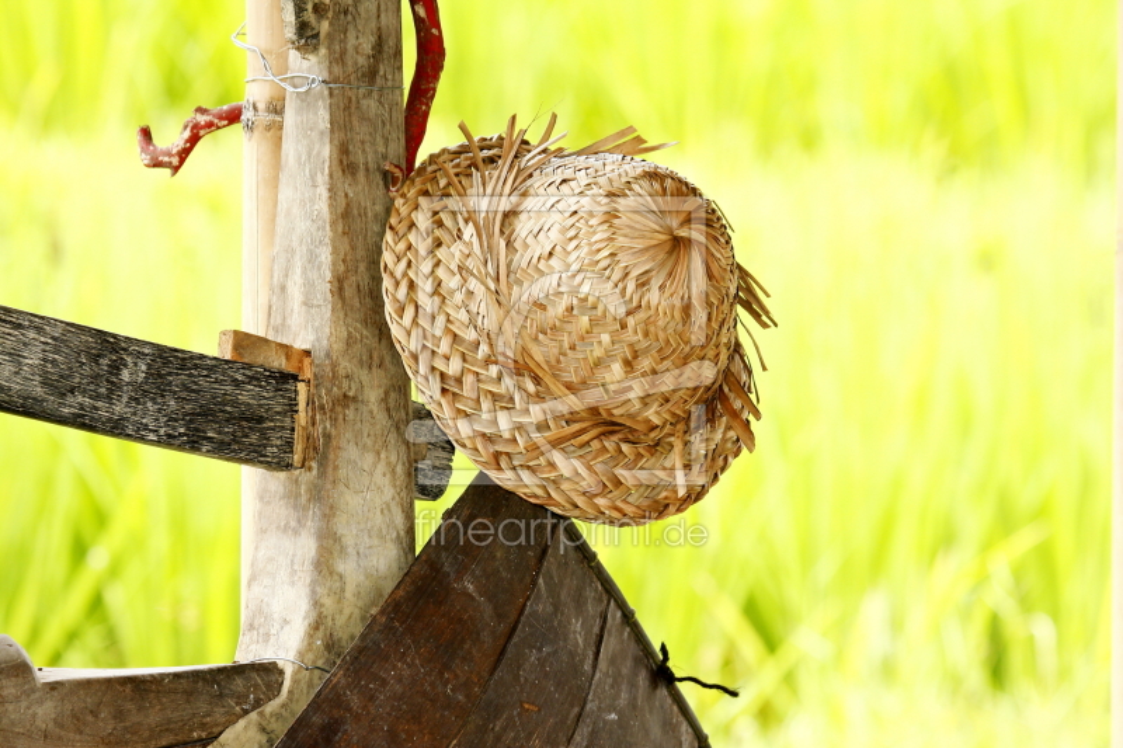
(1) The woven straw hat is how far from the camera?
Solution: 103.1 centimetres
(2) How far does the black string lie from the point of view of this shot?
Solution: 128.9 centimetres
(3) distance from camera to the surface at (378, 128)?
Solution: 115.2 centimetres
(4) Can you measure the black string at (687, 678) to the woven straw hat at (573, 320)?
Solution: 40.0 centimetres
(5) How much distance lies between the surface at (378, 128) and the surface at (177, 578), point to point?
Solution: 73.7 centimetres
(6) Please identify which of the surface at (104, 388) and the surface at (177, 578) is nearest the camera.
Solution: The surface at (104, 388)
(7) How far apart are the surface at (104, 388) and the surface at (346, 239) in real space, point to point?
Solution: 21.8 centimetres
